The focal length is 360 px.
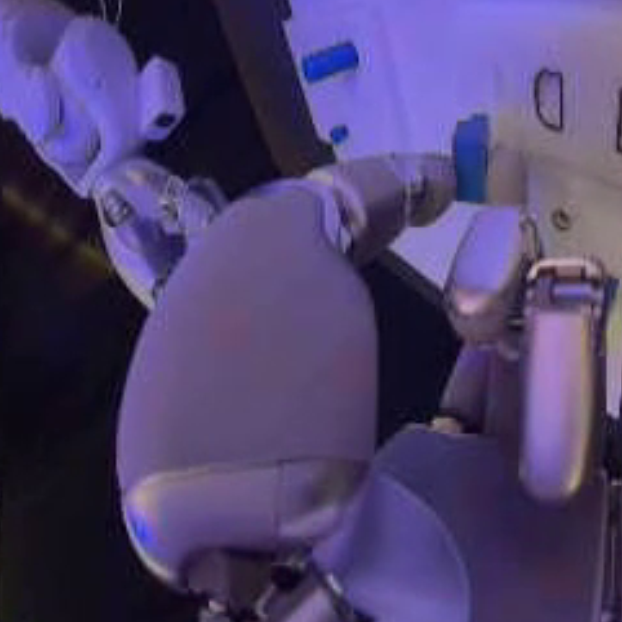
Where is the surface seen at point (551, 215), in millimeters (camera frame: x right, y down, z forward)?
(119, -36, 145)

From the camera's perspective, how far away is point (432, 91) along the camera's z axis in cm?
17.6

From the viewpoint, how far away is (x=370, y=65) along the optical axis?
0.694 feet

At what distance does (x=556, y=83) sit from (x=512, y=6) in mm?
33

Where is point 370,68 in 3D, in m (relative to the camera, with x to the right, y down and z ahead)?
(0.035, -0.132, 0.213)

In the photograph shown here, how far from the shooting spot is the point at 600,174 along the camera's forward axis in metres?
0.108

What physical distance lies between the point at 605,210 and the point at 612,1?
0.255ft

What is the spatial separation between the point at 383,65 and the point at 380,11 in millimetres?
31

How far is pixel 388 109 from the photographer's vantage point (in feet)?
0.731

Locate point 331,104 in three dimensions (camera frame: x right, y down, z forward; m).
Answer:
(0.013, -0.144, 0.288)

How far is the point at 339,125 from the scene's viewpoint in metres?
0.292

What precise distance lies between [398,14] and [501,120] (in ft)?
0.263

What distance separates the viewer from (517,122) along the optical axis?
135mm

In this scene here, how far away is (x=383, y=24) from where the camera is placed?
0.180 meters

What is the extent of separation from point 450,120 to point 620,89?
0.104 metres

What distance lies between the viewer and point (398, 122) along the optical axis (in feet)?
0.725

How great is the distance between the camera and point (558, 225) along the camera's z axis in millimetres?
143

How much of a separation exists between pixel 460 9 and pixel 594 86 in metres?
0.072
